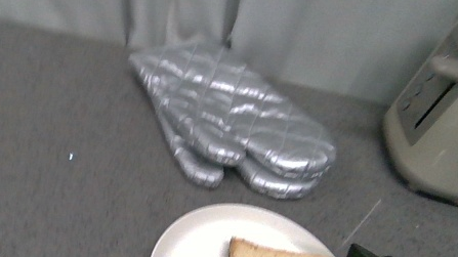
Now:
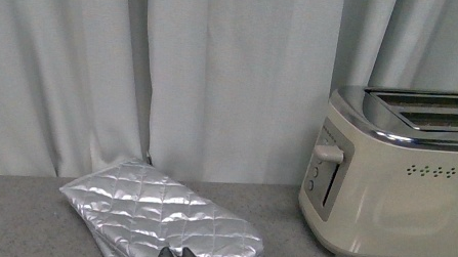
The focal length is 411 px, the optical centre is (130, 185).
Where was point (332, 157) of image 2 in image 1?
[450, 72]
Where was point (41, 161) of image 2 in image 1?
[112, 24]
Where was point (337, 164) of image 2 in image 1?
[452, 82]
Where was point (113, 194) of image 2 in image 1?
[184, 71]
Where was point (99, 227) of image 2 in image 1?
[165, 103]
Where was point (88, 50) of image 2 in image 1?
out of view
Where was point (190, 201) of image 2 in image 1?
[265, 94]
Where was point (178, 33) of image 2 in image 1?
out of view
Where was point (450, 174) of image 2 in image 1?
out of view
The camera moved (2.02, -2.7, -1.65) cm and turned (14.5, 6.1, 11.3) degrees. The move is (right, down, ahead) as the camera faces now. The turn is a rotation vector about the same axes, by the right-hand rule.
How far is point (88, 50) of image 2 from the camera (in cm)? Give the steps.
Match in image 1: out of view, so can't triangulate
Depth by eye ≈ 55.2 cm
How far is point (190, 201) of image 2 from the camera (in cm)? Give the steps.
Match in image 1: (265, 94)
Lens distortion: small
With the camera's turn undone = (265, 94) rotated by (-14.5, -6.1, -11.3) degrees = (206, 181)
Disparity in y = 181 − 201 = -20 px
Pixels from centre = 181 − 185 = -4 px
Depth = (focal length × move down − pixels from centre × move ahead) ÷ disparity = (411 × (-2.7) − (-4) × (-1.65)) ÷ (-20) = (-1109.7 − 6.6) ÷ (-20) = -1116.3 ÷ (-20) = 55.8 cm
